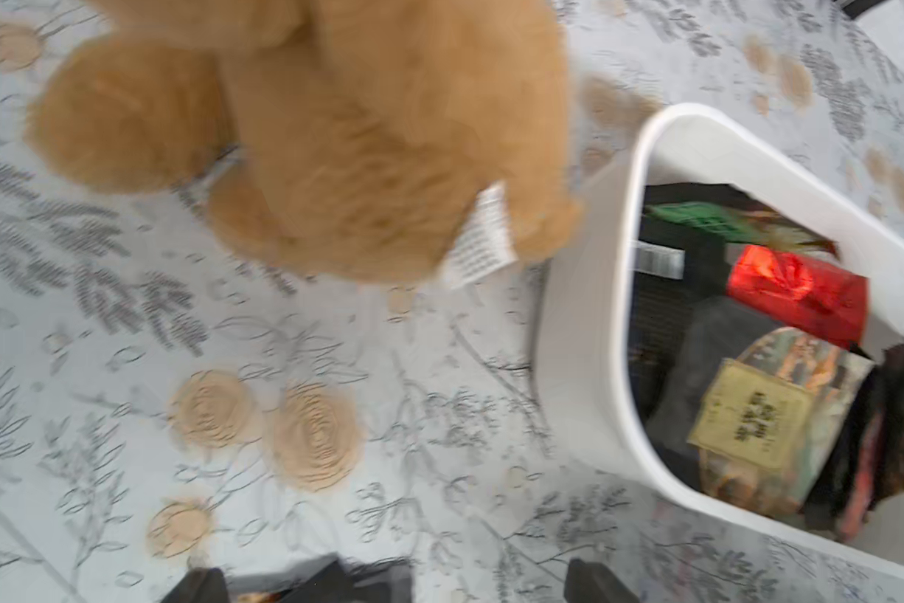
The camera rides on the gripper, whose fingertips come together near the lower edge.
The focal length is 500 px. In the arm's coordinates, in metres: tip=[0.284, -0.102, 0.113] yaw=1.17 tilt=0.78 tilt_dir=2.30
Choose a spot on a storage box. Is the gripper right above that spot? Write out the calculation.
Storage box: at (583, 350)
Where the gripper would land: (279, 507)
Error right in the image ≈ 0.108 m
Error up in the image ≈ 0.055 m
Image right, in the arm's axes = (cos(yaw), sin(yaw)) = (cos(1.17), sin(1.17)) = (0.390, 0.921)
Image up, in the arm's axes = (-sin(yaw), cos(yaw)) = (-0.921, 0.390)
Move = error right * image right + error up * image up = 0.108 * (0.390, 0.921) + 0.055 * (-0.921, 0.390) = (-0.009, 0.121) m
Goal = tip + move = (0.284, -0.102) + (-0.009, 0.121) = (0.275, 0.019) m
Length of the move = sqrt((-0.009)^2 + 0.121^2) = 0.121 m
Lined up (within 0.02 m)? 0.121 >= 0.02, so no
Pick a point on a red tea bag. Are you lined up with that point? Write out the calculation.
Red tea bag: at (795, 286)
Where the gripper would land: (279, 507)
Error right in the image ≈ 0.249 m
Error up in the image ≈ 0.092 m
Image right, in the arm's axes = (cos(yaw), sin(yaw)) = (cos(1.17), sin(1.17)) = (0.390, 0.921)
Image up, in the arm's axes = (-sin(yaw), cos(yaw)) = (-0.921, 0.390)
Move = error right * image right + error up * image up = 0.249 * (0.390, 0.921) + 0.092 * (-0.921, 0.390) = (0.012, 0.265) m
Goal = tip + move = (0.284, -0.102) + (0.012, 0.265) = (0.296, 0.163) m
Length of the move = sqrt(0.012^2 + 0.265^2) = 0.265 m
Lined up (within 0.02 m)? 0.265 >= 0.02, so no
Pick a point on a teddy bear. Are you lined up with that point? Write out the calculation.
Teddy bear: at (323, 49)
Where the gripper would land: (279, 507)
Error right in the image ≈ -0.016 m (measured in the arm's xy plane; from this camera angle, the point appears right of the landing spot)
Error up in the image ≈ 0.104 m
Image right, in the arm's axes = (cos(yaw), sin(yaw)) = (cos(1.17), sin(1.17)) = (0.390, 0.921)
Image up, in the arm's axes = (-sin(yaw), cos(yaw)) = (-0.921, 0.390)
Move = error right * image right + error up * image up = -0.016 * (0.390, 0.921) + 0.104 * (-0.921, 0.390) = (-0.102, 0.026) m
Goal = tip + move = (0.284, -0.102) + (-0.102, 0.026) = (0.182, -0.076) m
Length of the move = sqrt((-0.102)^2 + 0.026^2) = 0.105 m
Lined up (within 0.02 m)? 0.105 >= 0.02, so no
